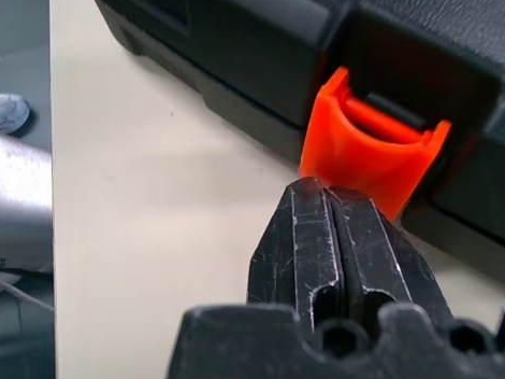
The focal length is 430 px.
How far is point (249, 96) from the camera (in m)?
0.124
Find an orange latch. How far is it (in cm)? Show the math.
Location: (360, 150)
Opposite edges: (311, 115), (424, 174)
Size in the image = sqrt((424 - 311)**2 + (174 - 115)**2) = 127 px
True size ~ 2.9 cm
Distance = focal length * true size / size in the image = 430 * 2.9 / 127 = 9.8 cm
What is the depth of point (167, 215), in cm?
14.2
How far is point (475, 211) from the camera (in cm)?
10.2
